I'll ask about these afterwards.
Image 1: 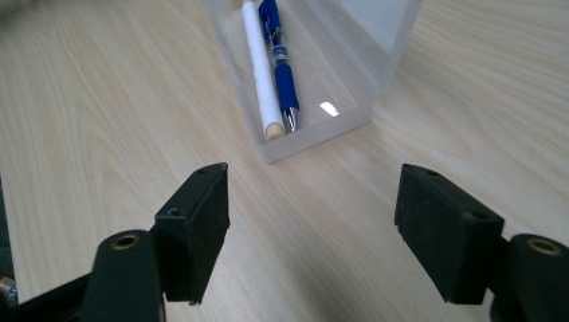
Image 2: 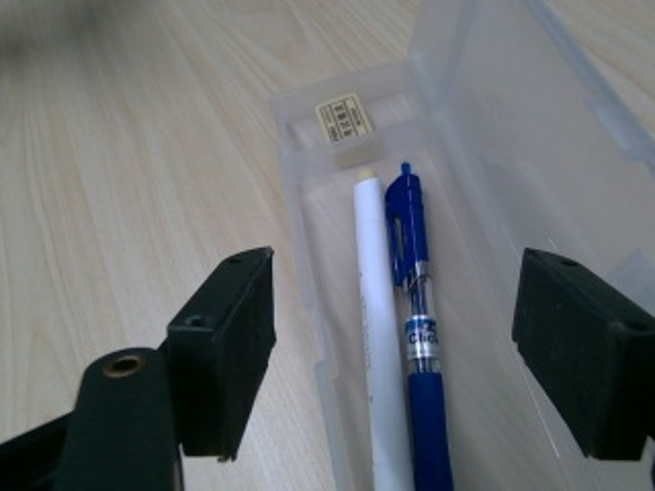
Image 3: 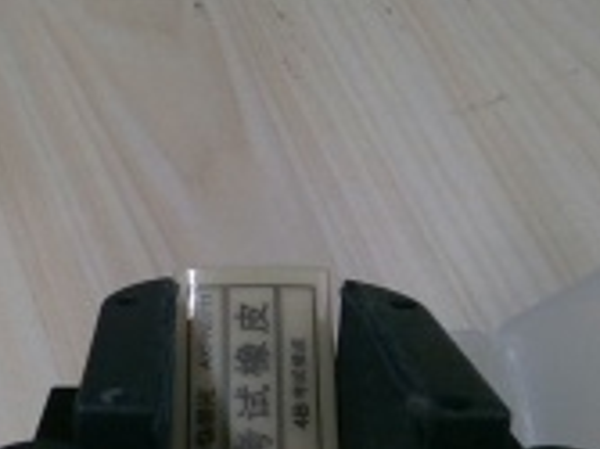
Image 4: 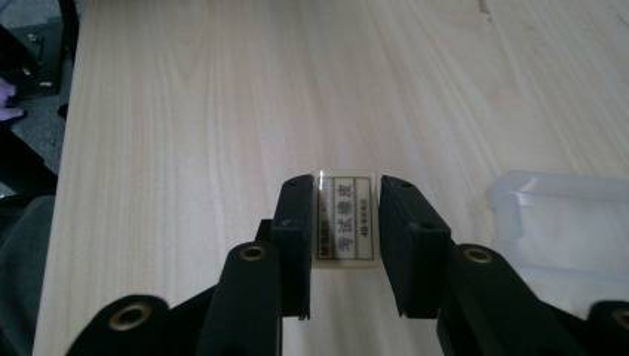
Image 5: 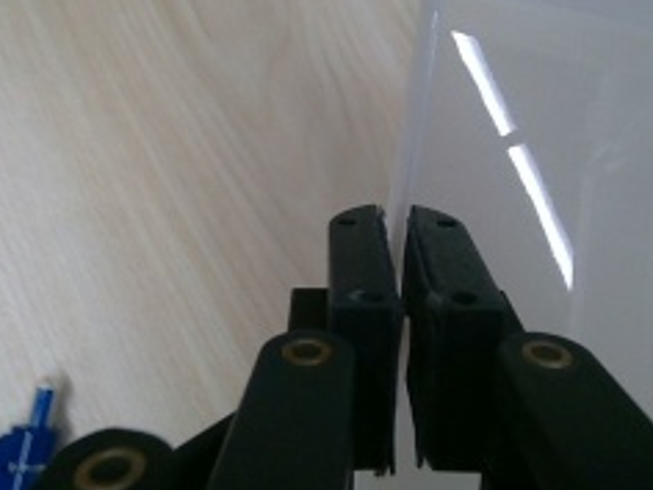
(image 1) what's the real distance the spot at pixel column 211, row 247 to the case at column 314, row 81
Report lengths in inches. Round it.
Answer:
6 inches.
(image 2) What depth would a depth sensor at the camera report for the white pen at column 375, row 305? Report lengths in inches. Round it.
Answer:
7 inches.
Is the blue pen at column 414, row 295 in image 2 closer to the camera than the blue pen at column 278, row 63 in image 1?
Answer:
Yes.
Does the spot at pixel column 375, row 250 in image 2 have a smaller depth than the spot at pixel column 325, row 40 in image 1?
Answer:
Yes.
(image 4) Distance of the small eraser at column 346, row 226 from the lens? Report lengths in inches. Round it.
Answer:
4 inches.
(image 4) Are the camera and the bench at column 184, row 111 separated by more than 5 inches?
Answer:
Yes.
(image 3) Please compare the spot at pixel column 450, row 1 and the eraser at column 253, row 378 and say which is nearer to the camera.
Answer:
The eraser at column 253, row 378.
